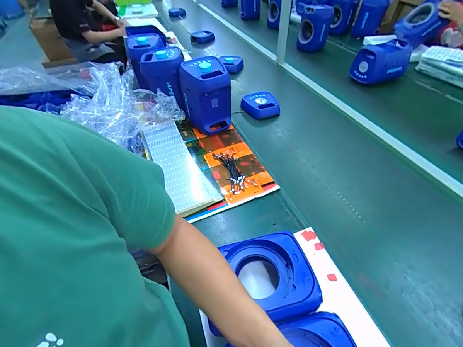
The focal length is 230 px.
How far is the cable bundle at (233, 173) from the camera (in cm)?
77.8
